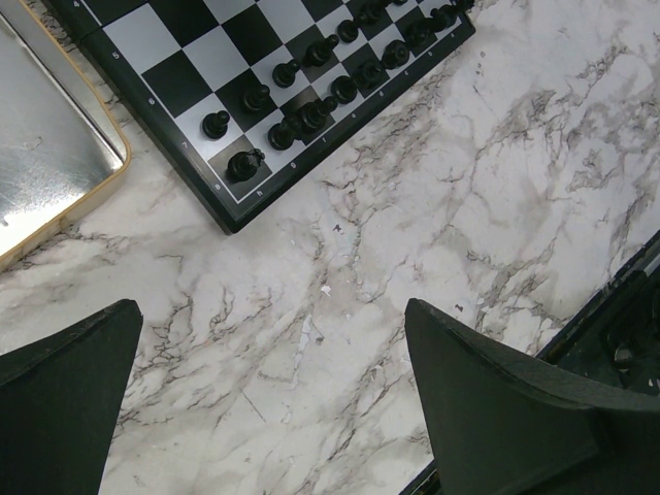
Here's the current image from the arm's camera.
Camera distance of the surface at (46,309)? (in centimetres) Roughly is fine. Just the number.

24

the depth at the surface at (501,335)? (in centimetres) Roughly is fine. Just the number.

42

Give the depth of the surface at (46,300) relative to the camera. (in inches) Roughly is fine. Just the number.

10

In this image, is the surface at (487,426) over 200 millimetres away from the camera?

No

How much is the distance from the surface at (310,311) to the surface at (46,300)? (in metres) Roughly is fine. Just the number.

0.17

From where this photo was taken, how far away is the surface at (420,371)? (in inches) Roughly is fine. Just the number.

5

